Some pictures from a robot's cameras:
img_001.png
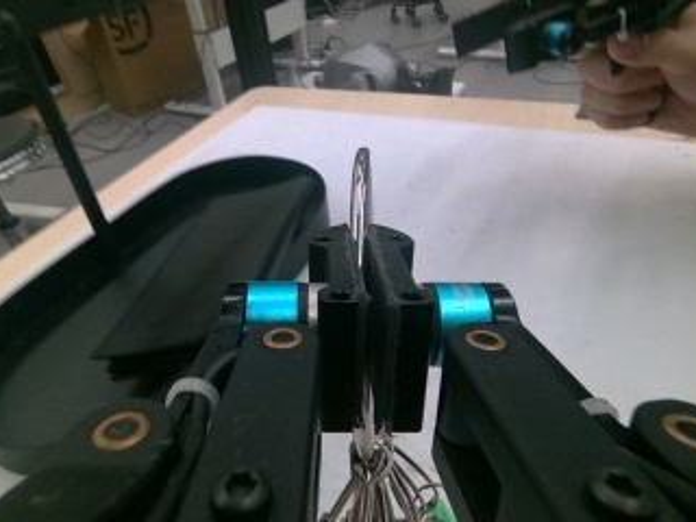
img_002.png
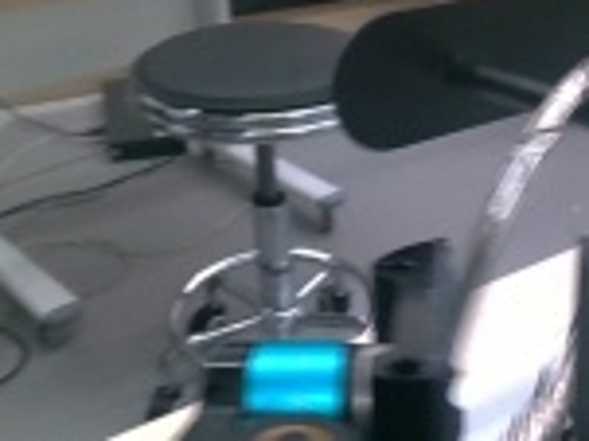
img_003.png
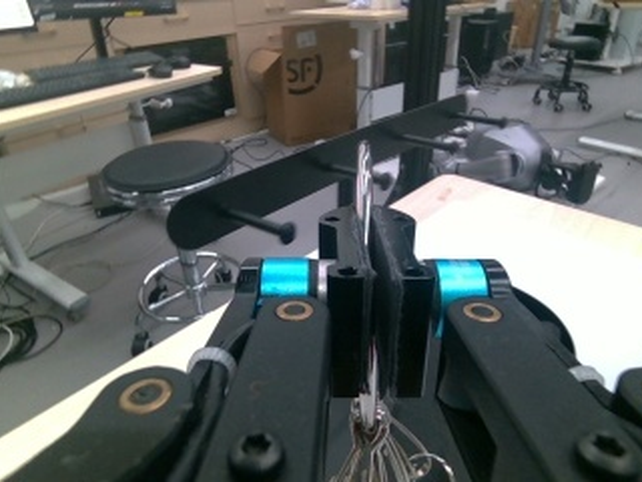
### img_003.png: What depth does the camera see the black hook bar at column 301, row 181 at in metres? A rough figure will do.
Roughly 0.22 m.

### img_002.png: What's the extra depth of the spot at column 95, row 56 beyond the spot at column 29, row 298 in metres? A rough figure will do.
Estimated 0.26 m.

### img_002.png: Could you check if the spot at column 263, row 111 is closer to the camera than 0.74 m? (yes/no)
No

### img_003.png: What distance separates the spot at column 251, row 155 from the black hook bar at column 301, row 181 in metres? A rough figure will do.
Just about 2.34 m.

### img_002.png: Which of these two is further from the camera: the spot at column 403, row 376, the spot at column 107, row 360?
The spot at column 107, row 360 is further.

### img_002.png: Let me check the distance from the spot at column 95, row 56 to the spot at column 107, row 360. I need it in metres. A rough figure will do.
About 0.63 m.

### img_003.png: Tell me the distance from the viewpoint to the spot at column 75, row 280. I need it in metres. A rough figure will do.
Roughly 1.54 m from the viewpoint.

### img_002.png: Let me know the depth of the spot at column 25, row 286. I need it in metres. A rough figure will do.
Close to 1.52 m.

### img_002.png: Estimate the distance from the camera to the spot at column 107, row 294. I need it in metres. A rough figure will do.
Somewhere near 1.59 m.

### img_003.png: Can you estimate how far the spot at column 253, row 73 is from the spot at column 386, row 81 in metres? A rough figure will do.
Roughly 0.80 m in a straight line.

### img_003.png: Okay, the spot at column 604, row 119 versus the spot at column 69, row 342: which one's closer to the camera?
the spot at column 69, row 342

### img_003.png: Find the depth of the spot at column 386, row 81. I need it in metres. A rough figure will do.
Estimated at 2.21 m.

